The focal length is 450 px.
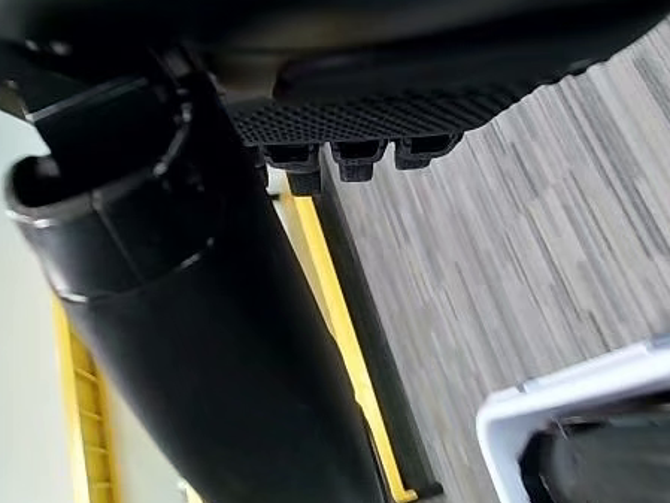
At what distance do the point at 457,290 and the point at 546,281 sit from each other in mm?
369

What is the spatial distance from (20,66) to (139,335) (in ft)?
0.107

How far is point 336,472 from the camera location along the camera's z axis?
0.077 meters

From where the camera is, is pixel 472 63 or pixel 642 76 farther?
pixel 642 76

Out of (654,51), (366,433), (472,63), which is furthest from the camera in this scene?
(654,51)

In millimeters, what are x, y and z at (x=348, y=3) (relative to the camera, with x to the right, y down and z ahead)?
(1, -26, 50)

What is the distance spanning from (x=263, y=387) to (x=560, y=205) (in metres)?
0.997

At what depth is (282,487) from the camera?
0.242 feet

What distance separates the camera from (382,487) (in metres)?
0.091

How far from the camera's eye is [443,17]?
0.174 ft

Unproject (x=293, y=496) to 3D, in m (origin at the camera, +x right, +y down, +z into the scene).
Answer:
(-0.007, 0.043, 0.075)

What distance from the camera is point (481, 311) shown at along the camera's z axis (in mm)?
1276

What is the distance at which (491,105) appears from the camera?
0.073 m

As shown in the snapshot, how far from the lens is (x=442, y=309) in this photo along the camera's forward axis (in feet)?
4.832

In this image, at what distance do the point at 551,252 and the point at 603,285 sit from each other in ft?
0.444

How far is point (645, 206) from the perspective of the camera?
77.3cm

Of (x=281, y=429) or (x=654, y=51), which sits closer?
(x=281, y=429)

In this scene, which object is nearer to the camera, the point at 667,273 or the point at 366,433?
the point at 366,433

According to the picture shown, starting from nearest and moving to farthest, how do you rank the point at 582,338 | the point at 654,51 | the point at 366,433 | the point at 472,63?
the point at 472,63 < the point at 366,433 < the point at 654,51 < the point at 582,338

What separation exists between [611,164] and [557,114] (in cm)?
15.3

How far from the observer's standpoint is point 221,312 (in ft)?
0.195

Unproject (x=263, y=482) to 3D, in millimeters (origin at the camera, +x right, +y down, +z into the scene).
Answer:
(-12, 39, 72)

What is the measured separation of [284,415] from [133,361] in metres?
0.024
